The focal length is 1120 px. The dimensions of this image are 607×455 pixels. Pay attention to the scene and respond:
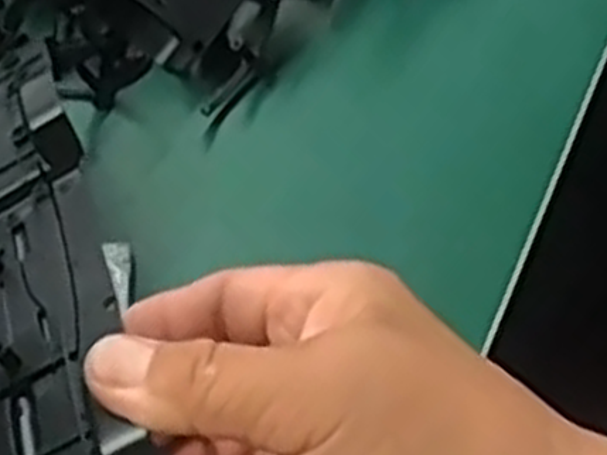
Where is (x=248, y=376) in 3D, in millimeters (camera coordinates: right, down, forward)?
(-12, 33, 246)

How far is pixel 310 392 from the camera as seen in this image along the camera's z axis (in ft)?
0.794

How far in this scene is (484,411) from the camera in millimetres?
244

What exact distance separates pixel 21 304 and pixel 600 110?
2.966 ft

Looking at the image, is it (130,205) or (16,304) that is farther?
(130,205)

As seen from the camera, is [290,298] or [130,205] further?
[130,205]

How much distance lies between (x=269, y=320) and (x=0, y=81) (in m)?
0.157

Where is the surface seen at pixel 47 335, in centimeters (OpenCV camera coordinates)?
(-7.3, 3.1, 31.7)

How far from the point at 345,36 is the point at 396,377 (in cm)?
23.9

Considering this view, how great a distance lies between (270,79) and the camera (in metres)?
0.434

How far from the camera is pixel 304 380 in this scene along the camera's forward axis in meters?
0.243

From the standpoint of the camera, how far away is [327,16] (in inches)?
18.08

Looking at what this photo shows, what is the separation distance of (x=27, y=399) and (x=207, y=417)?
77 mm

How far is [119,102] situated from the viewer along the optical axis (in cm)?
43.6

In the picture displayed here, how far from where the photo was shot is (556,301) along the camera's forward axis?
3.992 ft

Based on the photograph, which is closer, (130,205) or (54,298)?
(54,298)

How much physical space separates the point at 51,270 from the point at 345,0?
19.0cm

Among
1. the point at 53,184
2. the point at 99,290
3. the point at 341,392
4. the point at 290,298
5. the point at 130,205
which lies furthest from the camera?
the point at 130,205

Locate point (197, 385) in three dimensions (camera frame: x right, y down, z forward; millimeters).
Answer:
(-24, 36, 252)

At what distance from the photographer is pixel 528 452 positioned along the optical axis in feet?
0.794

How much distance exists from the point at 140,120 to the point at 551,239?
2.745ft

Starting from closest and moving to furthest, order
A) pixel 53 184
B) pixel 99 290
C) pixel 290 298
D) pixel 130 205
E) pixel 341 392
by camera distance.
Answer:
pixel 341 392
pixel 290 298
pixel 99 290
pixel 53 184
pixel 130 205

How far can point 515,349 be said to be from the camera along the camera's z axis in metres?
1.232
